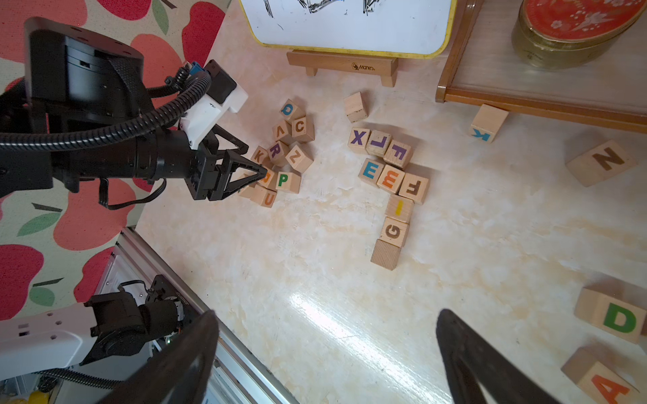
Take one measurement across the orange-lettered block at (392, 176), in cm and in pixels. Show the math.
True size ≈ 3.2 cm
Edges: (386, 190), (396, 168)
Apparent size = √((396 − 386)² + (190 − 168)²) = 24 px
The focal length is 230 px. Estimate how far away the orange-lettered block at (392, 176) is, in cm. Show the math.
Depth = focal length × true size / apparent size = 230 × 3.2 / 24 = 30.7 cm
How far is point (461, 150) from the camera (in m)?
0.306
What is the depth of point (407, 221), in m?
0.290
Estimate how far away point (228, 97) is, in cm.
25.7
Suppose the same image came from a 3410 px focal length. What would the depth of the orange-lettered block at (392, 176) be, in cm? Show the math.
Depth = focal length × true size / apparent size = 3410 × 3.2 / 24 = 454.7 cm
